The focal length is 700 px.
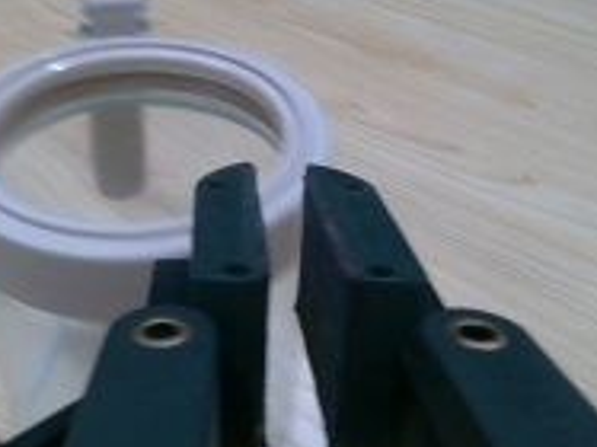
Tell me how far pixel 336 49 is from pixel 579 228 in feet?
0.512

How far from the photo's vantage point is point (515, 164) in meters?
0.299

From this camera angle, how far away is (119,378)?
6.3 centimetres

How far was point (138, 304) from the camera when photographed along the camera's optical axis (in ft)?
0.377

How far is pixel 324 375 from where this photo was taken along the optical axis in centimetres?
8.6

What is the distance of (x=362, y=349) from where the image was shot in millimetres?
79

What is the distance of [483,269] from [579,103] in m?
0.137

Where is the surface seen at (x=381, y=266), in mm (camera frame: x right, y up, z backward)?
(9, -5, -81)

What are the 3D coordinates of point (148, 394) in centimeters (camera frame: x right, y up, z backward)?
(-1.3, -1.5, -6.1)

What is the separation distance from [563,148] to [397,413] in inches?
10.21

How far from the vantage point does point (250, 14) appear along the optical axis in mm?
388

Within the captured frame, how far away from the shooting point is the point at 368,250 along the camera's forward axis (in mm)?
84

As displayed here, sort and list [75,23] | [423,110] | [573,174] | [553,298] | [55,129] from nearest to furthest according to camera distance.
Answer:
[55,129] → [553,298] → [573,174] → [423,110] → [75,23]

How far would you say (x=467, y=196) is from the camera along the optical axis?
0.279 metres

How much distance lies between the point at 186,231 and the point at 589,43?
0.351 m

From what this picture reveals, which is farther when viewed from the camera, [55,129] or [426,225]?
[426,225]

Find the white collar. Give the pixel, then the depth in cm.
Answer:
(75, 244), 11.0 cm

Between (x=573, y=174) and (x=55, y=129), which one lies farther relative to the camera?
(x=573, y=174)
